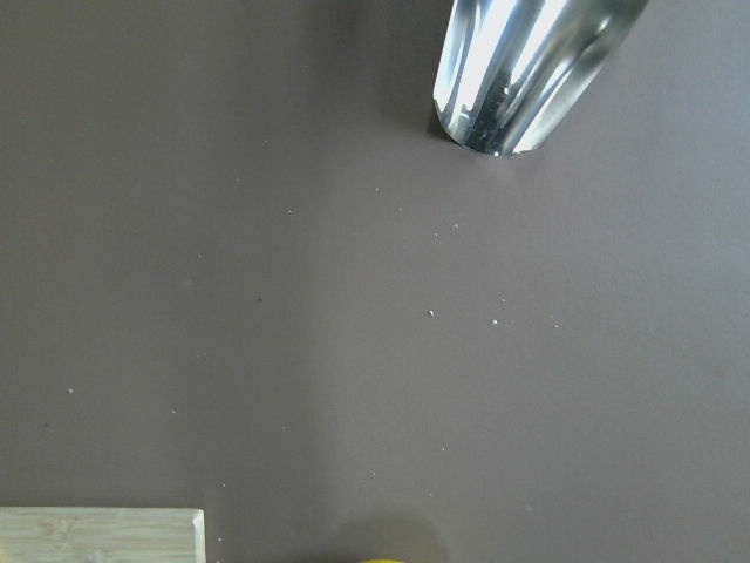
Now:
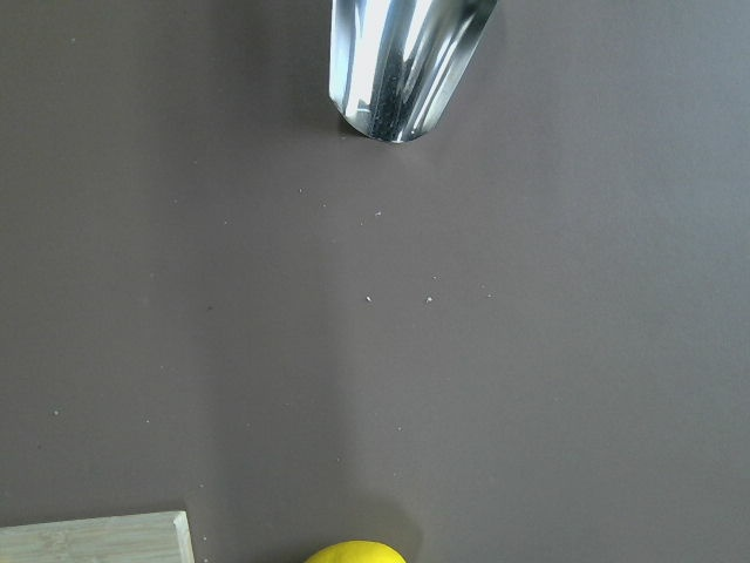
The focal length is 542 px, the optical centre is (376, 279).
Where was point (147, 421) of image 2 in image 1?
[173, 411]
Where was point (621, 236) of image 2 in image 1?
[695, 285]
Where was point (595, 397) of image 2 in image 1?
[642, 439]
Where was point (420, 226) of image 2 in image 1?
[496, 246]
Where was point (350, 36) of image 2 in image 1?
[466, 34]
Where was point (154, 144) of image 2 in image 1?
[222, 114]
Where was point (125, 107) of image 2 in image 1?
[195, 66]
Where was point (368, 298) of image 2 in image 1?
[431, 312]
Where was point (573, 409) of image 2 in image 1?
[618, 450]
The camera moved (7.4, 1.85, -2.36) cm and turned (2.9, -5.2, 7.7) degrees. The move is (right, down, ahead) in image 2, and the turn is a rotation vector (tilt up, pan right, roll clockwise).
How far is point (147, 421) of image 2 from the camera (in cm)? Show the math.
In image 1: (173, 411)
Lens distortion: small
Without the rotation = (173, 411) rotated by (-2.9, 5.2, -7.7) degrees = (246, 459)
Shift in x = 246 - 147 = 99 px
Pixels from centre = 246 - 376 = -130 px
Depth = (focal length · move right - pixels from centre · move ahead) / shift = (542 · 7.4 - (-130) · (-2.36)) / 99 = (4010.8 - 306.8) / 99 = 3704 / 99 = 37.4 cm
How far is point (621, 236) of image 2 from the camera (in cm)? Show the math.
In image 1: (695, 285)
Lens distortion: small
Without the rotation = (695, 285) rotated by (-2.9, 5.2, -7.7) degrees = (765, 265)
Shift in x = 765 - 621 = 144 px
Pixels from centre = 765 - 376 = 389 px
Depth = (focal length · move right - pixels from centre · move ahead) / shift = (542 · 7.4 - 389 · (-2.36)) / 144 = (4010.8 - (-918.04)) / 144 = 4928.84 / 144 = 34.2 cm
